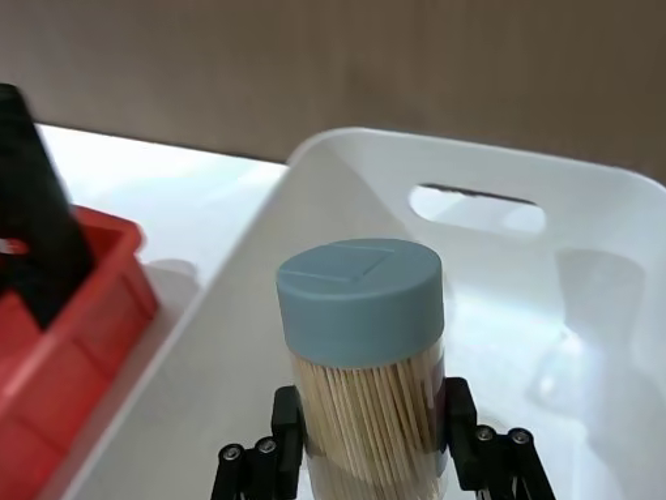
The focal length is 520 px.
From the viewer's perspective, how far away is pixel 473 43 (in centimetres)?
33.6

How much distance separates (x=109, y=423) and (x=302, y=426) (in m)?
0.214

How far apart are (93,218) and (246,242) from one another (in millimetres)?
130

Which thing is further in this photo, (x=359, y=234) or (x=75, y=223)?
(x=359, y=234)

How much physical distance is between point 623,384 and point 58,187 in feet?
1.046

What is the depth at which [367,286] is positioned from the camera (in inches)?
5.22

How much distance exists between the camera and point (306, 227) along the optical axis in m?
0.303

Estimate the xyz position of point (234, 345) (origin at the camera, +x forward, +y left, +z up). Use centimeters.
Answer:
(25.1, 4.7, -4.6)

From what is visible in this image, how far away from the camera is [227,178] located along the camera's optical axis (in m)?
0.469

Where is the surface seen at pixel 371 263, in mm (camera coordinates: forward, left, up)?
(143, -11, -4)

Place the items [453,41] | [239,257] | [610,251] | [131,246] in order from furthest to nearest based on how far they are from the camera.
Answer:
1. [453,41]
2. [131,246]
3. [610,251]
4. [239,257]

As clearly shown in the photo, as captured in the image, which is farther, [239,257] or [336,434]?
[239,257]

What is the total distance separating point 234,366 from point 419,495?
0.127 metres

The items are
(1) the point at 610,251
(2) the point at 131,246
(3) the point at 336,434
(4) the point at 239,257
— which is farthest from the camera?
(2) the point at 131,246

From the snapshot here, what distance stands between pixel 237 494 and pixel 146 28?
1.300 ft

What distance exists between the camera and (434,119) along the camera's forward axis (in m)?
0.390

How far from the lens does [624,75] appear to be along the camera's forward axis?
315mm

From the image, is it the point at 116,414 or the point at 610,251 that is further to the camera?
the point at 116,414

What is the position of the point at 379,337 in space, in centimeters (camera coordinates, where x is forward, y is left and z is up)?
(13.2, -1.2, -2.2)

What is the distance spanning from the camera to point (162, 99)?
0.473m

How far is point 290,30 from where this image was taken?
1.234 ft

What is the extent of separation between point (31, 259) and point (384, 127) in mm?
262

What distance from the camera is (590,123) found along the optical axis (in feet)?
1.141
